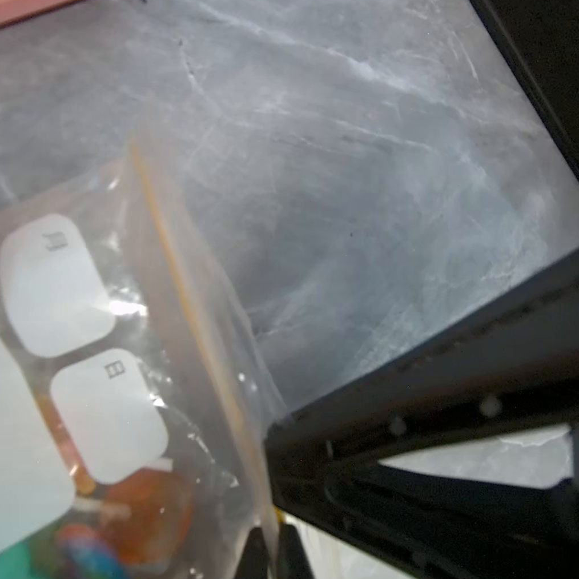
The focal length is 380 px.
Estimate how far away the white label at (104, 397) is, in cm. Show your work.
Physical size ≈ 2.8 cm
Edges: (85, 360), (140, 467)
Size in pixels = √((140 - 85)² + (467 - 360)²) = 120 px
Depth = focal length × physical size / size in pixels = 380 × 2.8 / 120 = 8.9 cm
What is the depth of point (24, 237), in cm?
9.6
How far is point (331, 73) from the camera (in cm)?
15.9
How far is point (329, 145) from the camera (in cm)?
15.1
